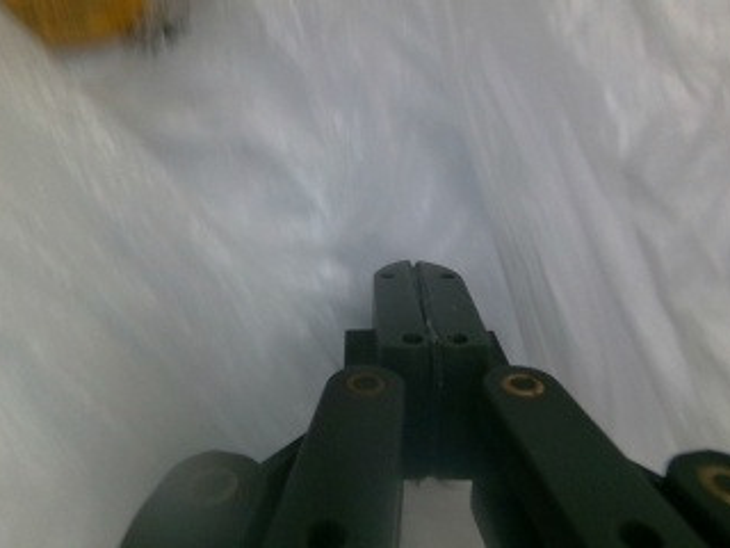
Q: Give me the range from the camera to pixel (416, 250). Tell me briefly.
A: The camera sees pixel (416, 250) at a depth of 12.4 centimeters.
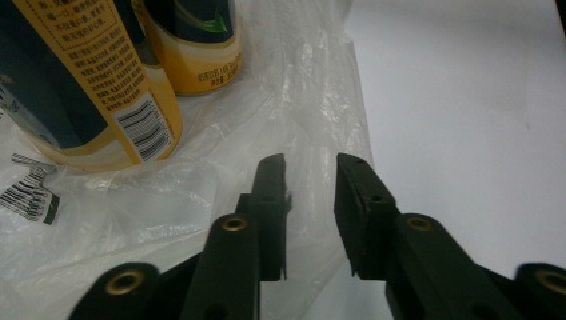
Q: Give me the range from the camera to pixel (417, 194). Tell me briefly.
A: The camera sees pixel (417, 194) at a depth of 14.8 centimeters.
